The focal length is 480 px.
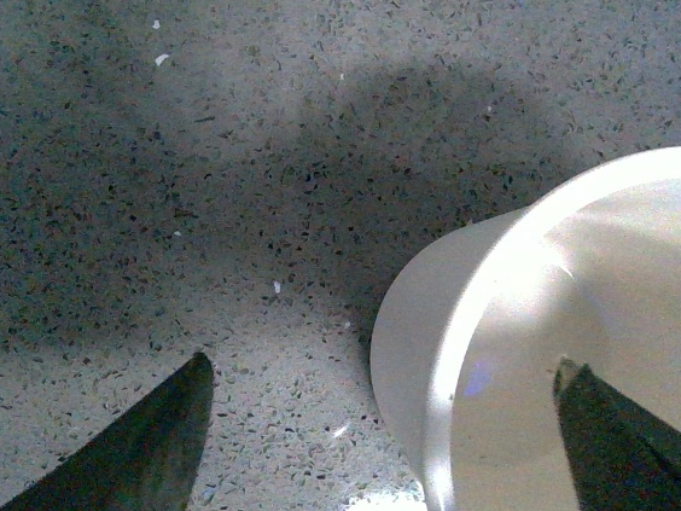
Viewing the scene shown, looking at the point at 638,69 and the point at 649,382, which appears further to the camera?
the point at 638,69

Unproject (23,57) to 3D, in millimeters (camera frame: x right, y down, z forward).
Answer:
(-95, -59, 144)

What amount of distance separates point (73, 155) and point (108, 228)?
0.02 meters

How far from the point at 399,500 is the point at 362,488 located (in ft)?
0.04

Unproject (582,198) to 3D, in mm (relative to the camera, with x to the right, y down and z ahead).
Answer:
(39, -9, 78)

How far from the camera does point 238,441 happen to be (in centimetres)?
14.5

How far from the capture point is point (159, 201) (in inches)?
5.74

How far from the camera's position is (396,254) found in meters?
0.15

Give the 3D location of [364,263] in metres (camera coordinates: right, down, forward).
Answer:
(0.007, 0.003, 0.152)

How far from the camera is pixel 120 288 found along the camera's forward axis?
14.2cm

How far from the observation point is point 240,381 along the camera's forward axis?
14.6 centimetres

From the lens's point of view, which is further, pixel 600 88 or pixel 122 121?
pixel 600 88

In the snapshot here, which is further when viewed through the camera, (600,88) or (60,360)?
(600,88)

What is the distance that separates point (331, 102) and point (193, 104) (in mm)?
43

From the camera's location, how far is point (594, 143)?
0.17m

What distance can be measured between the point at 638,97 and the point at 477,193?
0.07 metres

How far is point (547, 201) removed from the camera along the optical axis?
0.08 m

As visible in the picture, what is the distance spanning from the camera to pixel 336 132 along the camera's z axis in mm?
153

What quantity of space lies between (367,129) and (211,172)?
5.1cm

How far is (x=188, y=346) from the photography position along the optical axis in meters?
0.14

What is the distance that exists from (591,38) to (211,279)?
15.2 centimetres
